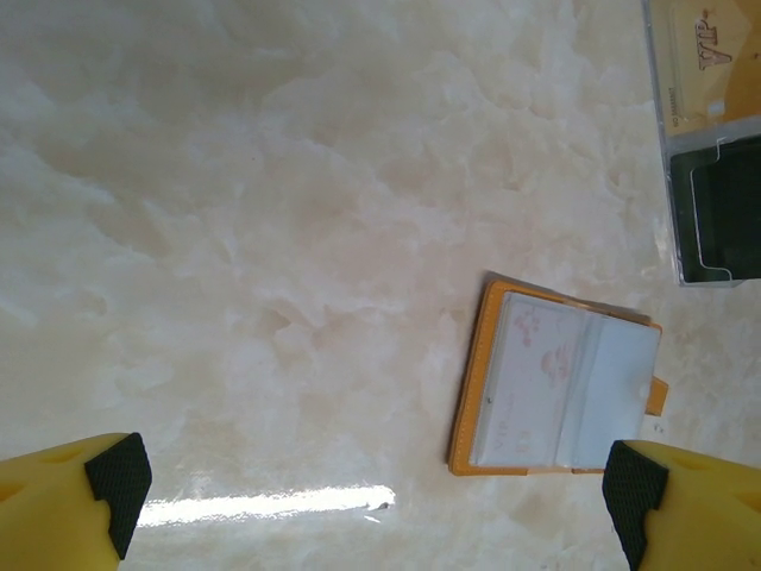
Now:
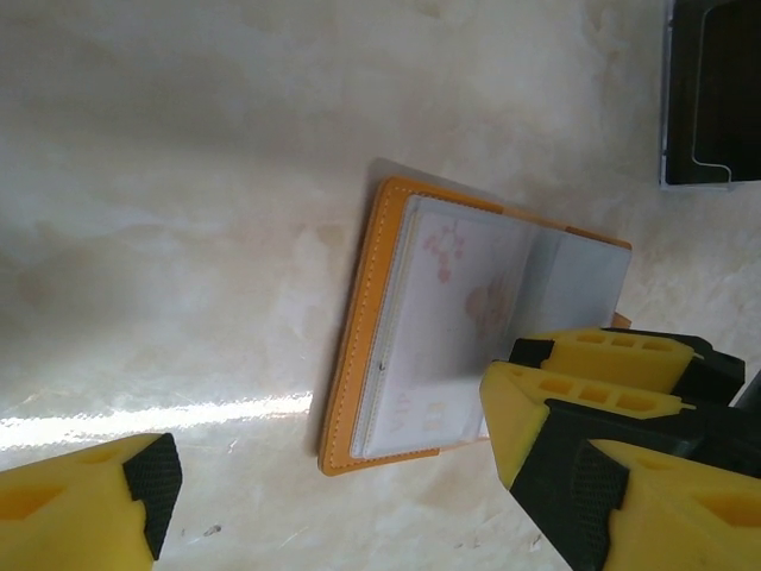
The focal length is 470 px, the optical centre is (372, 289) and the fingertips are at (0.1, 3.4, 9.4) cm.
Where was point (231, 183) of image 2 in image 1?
[409, 285]
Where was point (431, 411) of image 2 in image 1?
[521, 437]
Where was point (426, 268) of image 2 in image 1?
[515, 337]
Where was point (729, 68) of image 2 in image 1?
[715, 204]
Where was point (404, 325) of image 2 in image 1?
[503, 373]
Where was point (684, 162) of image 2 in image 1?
[695, 266]
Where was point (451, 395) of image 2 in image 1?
[534, 427]
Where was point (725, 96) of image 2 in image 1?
[716, 222]
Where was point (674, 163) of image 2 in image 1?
[688, 267]
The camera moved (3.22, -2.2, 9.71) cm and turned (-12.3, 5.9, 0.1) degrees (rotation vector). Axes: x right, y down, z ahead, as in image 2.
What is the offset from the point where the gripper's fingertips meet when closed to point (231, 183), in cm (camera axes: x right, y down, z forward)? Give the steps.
Same point in image 1: (409, 285)
Lens distortion: small
With the camera's turn undone = (409, 285) rotated by (12.3, -5.9, -0.1) degrees = (361, 182)
Parallax in x = 361 − 231 = 130 px
Pixels from centre = 361 − 372 = -11 px
Depth = (focal length × move right − pixels from centre × move ahead) / parallax = (470 × 3.22 − (-11) × 9.71) / 130 = (1513.4 − (-106.81)) / 130 = 1620.21 / 130 = 12.5 cm
Right of the camera = (x − centre x) × depth / focal length = (231 − 372) × 12.5 / 470 = -3.8 cm
Down from the camera = (y − centre y) × depth / focal length = (183 − 289) × 12.5 / 470 = -2.8 cm
From the fingertips = (right, down, depth) − fingertips = (-3.8, -2.8, 12.5) − (0.1, 3.4, 9.4) = (-3.9, -6.2, 3.1) cm
Between the fingers? no
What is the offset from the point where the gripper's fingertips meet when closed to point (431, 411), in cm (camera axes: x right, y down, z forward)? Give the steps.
Same point in image 1: (521, 437)
Lens distortion: small
With the camera's turn undone = (521, 437) rotated by (12.3, -5.9, -0.1) degrees = (464, 329)
Parallax in y = 329 − 411 = -82 px
Pixels from centre = 329 − 289 = 40 px
Depth = (focal length × move down − pixels from centre × move ahead) / parallax = (470 × (-2.2) − 40 × 9.71) / (-82) = (-1034 − 388.4) / (-82) = -1422.4 / (-82) = 17.3 cm
Right of the camera = (x − centre x) × depth / focal length = (431 − 372) × 17.3 / 470 = 2.2 cm
Down from the camera = (y − centre y) × depth / focal length = (411 − 289) × 17.3 / 470 = 4.5 cm
From the fingertips = (right, down, depth) − fingertips = (2.2, 4.5, 17.3) − (0.1, 3.4, 9.4) = (2.1, 1.1, 7.9) cm
Between the fingers? no
